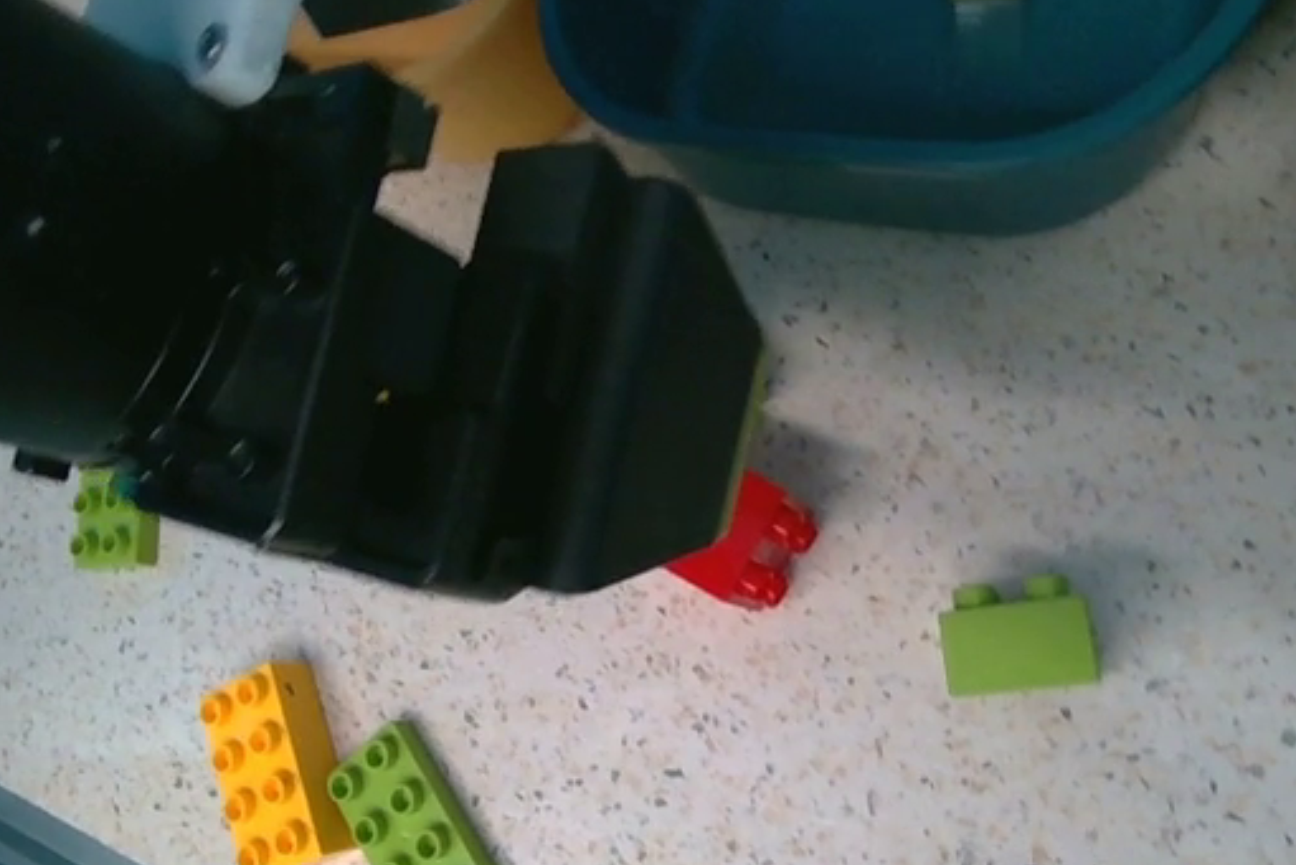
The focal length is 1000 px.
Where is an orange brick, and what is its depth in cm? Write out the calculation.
Pixel: (272, 757)
Endpoints: (218, 781), (332, 754)
Apparent span = √((332 - 218)² + (781 - 754)²) = 117 px
Physical span ≈ 3.6 cm
Depth = focal length × physical span / apparent span = 1000 × 3.6 / 117 = 30.8 cm
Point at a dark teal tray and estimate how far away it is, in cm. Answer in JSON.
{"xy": [807, 72], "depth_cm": 28.3}
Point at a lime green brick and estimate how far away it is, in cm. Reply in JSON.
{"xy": [115, 536], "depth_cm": 35.7}
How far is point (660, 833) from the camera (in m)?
0.275
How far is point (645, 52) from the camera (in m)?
0.274
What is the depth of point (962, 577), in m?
0.252
